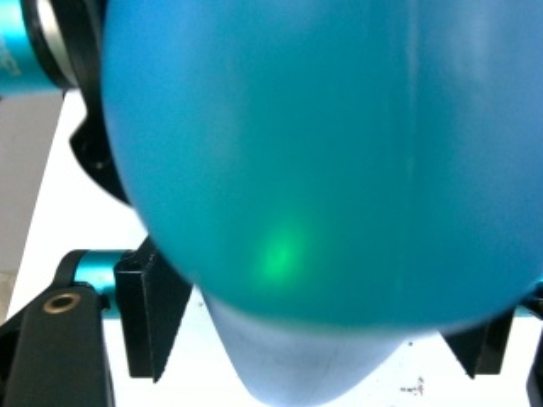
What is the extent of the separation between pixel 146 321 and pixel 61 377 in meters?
0.025

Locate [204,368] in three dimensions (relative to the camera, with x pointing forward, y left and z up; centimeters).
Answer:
(21.3, 3.9, -9.6)

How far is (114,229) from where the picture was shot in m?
0.257

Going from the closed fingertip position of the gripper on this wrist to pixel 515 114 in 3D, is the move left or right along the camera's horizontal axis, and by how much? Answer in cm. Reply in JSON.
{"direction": "right", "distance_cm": 2.8}

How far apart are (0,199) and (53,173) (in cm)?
99.1

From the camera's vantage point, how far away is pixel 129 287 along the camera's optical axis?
73 millimetres

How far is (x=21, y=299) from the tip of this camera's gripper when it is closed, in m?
0.210

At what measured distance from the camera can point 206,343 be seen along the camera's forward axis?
220 millimetres

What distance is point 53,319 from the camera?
2.36 inches

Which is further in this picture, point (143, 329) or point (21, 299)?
point (21, 299)

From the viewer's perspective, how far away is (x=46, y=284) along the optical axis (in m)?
0.235

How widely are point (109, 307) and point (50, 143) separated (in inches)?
50.38

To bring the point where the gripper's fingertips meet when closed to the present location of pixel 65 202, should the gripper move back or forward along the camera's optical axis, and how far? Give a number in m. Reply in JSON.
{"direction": "forward", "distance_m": 0.154}

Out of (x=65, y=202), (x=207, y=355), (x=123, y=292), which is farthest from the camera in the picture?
(x=65, y=202)

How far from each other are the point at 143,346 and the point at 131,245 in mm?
188

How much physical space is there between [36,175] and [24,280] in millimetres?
1015

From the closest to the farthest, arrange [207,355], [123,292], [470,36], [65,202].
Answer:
1. [470,36]
2. [123,292]
3. [207,355]
4. [65,202]

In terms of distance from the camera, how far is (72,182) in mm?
277

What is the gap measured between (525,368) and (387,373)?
82 millimetres

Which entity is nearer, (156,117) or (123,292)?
(156,117)

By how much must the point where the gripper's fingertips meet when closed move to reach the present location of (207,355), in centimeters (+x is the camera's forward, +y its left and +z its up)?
(10.4, 4.3, -8.3)

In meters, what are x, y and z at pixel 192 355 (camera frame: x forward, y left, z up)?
(0.216, 0.047, -0.090)

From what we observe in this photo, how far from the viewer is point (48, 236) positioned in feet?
0.828

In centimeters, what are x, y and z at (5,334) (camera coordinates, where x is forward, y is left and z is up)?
(6.5, 4.8, -2.4)

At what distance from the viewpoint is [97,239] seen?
0.828 ft

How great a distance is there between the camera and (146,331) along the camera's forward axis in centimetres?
7.5

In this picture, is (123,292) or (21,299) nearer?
(123,292)
